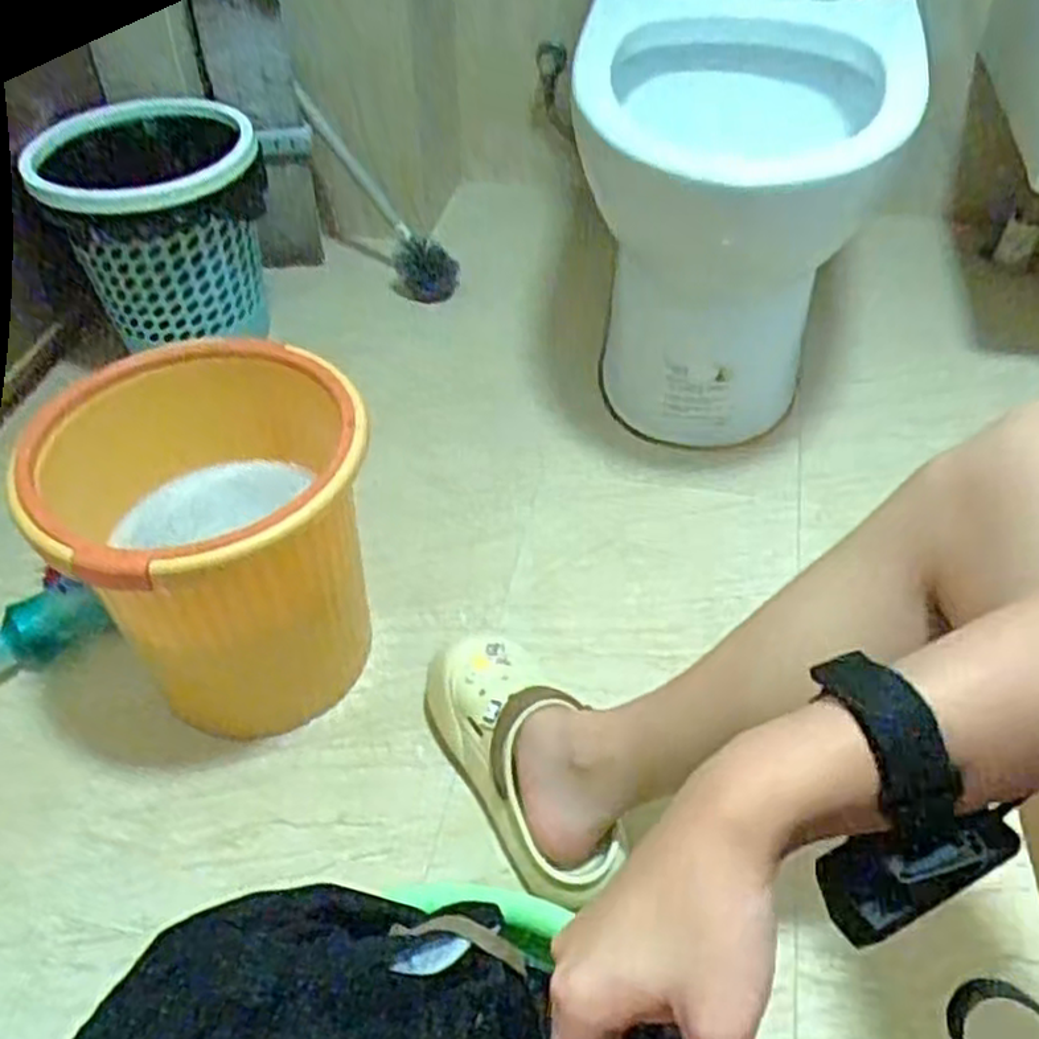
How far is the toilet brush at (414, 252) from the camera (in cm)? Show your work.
Opposite edges: (293, 85), (459, 274)
Real size parallel to the image plane: about 36.4 cm
Apparent size = sqrt((459 - 293)^2 + (274 - 85)^2) = 252 px
Focal length: about 930 px
Depth = focal length * real size / apparent size = 930 * 36.4 / 252 = 134.3 cm
